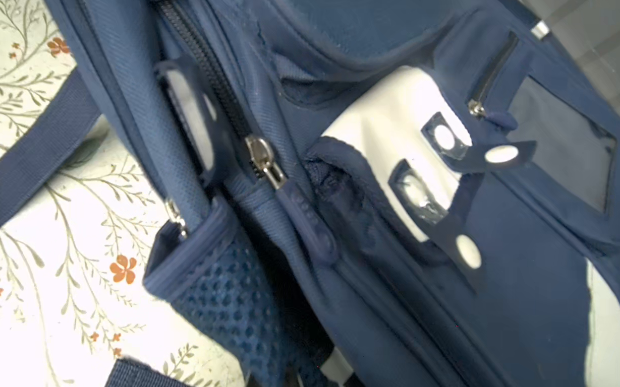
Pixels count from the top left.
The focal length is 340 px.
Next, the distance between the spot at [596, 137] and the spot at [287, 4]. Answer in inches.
11.8 inches
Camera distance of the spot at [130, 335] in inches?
6.4 inches
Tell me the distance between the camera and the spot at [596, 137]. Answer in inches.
11.6 inches
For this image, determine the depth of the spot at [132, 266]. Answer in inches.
6.8 inches
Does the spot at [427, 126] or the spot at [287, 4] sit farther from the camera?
the spot at [427, 126]
